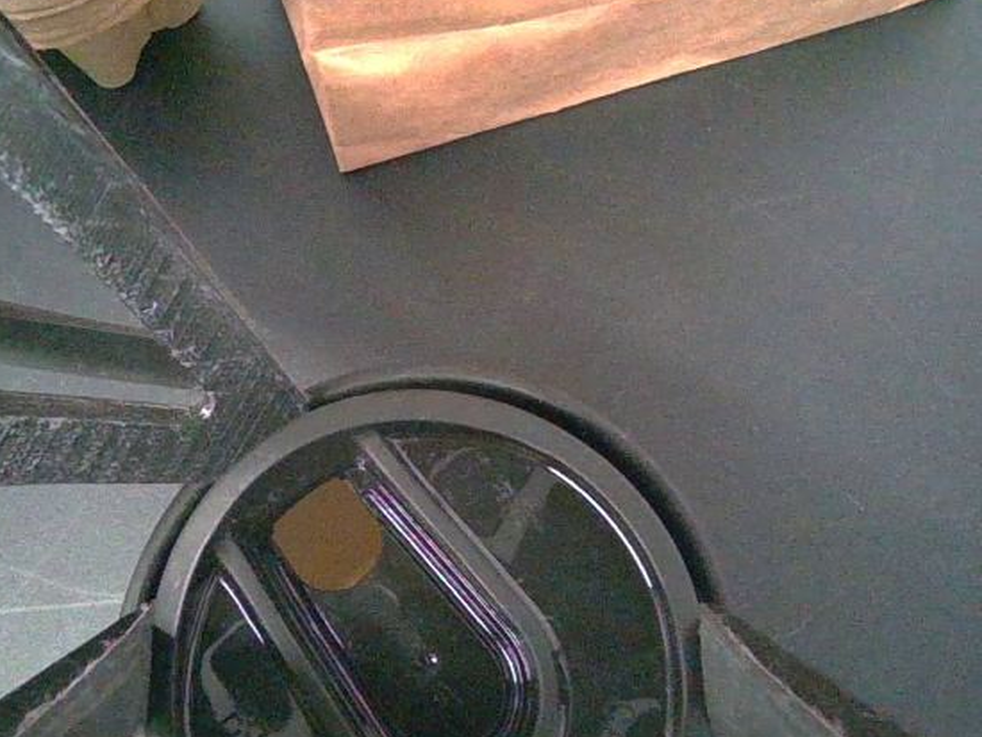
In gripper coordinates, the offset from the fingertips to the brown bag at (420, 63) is 0 cm left, 7 cm up and 16 cm forward.
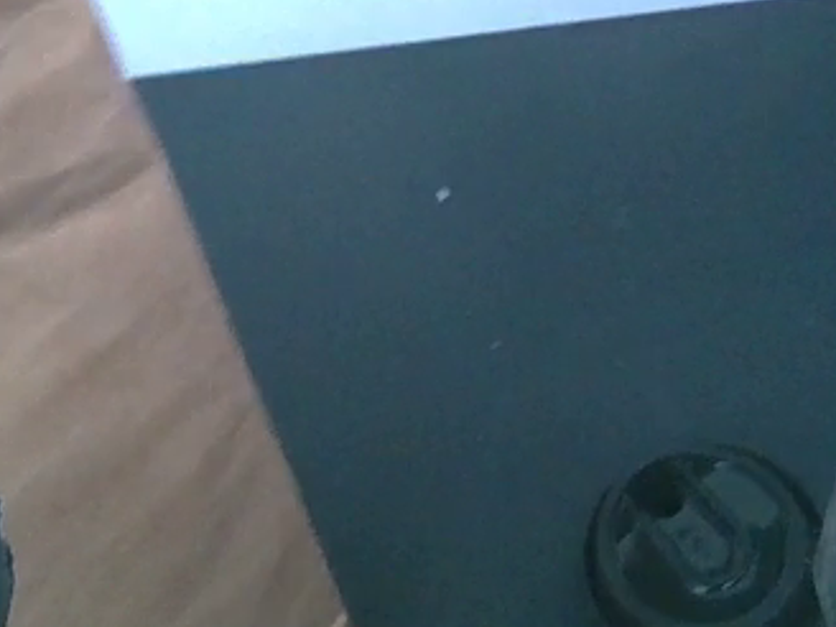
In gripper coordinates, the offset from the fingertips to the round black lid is 10 cm right, 19 cm down and 18 cm forward.
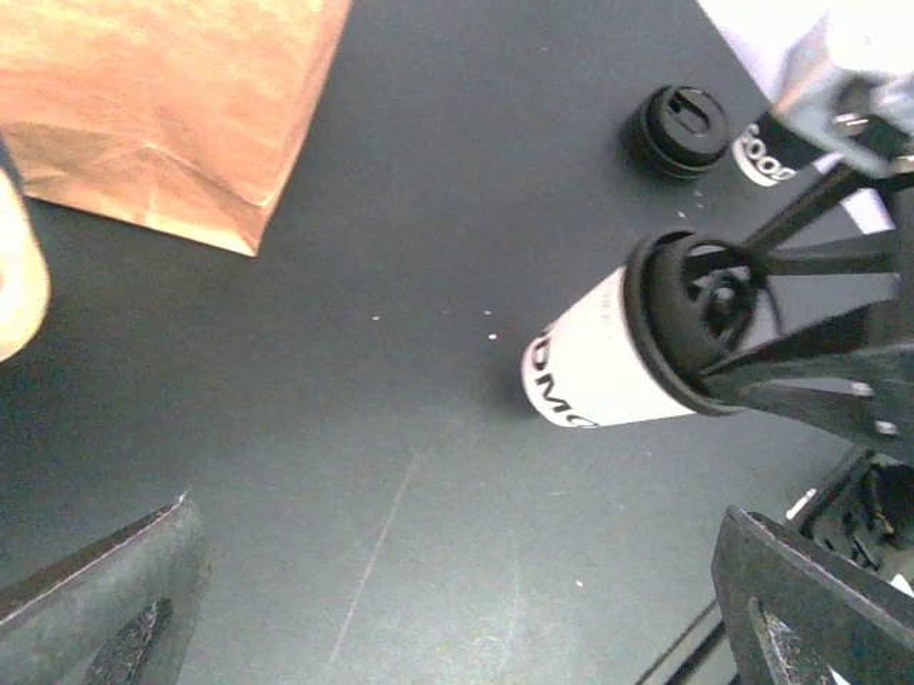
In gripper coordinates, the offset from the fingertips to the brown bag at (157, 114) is 13 cm left, 6 cm up and 19 cm forward.
